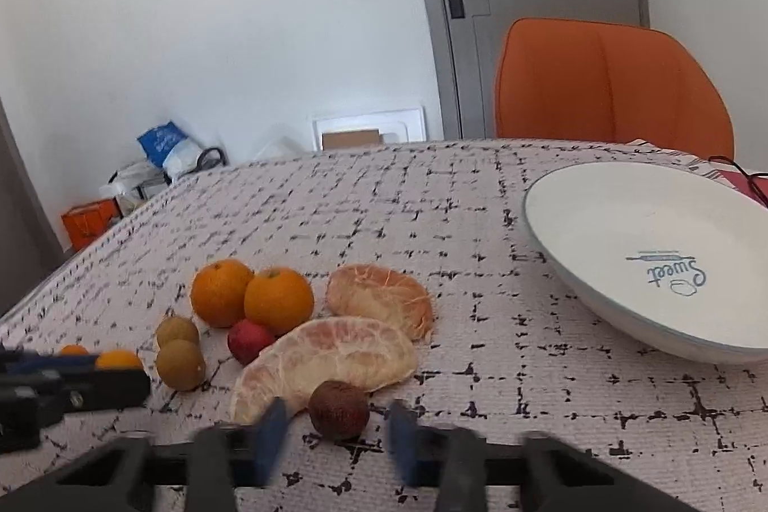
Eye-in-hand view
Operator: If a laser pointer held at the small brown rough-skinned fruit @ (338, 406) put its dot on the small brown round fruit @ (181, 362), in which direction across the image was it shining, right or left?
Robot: left
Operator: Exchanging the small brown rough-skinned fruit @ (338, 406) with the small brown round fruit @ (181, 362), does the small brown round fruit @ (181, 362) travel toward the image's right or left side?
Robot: right
